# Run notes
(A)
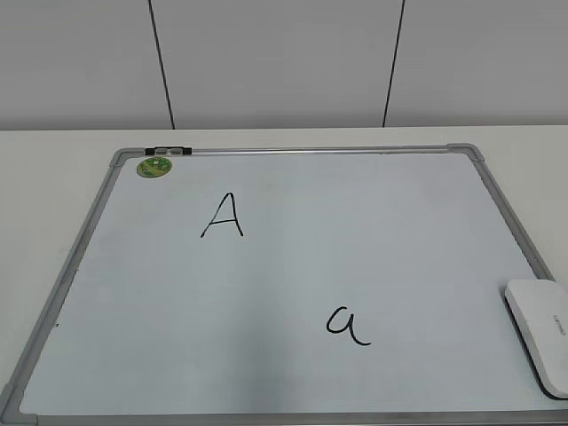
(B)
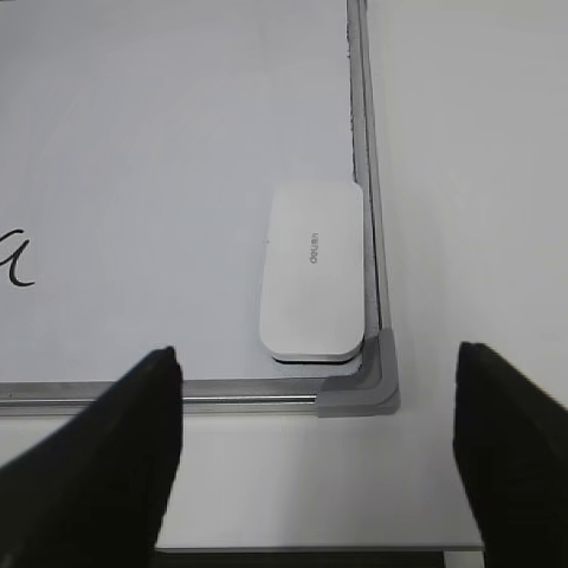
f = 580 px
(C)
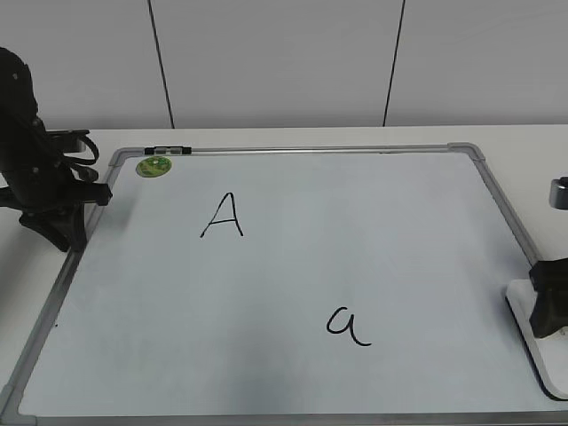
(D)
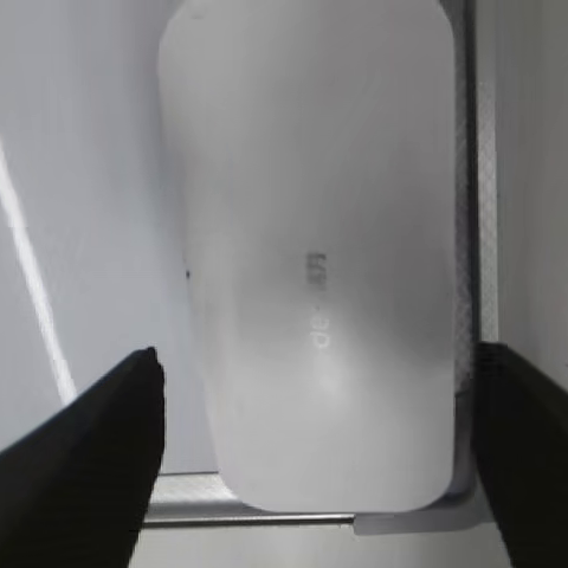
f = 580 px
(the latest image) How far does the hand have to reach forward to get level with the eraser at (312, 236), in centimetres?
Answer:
1.9 centimeters.
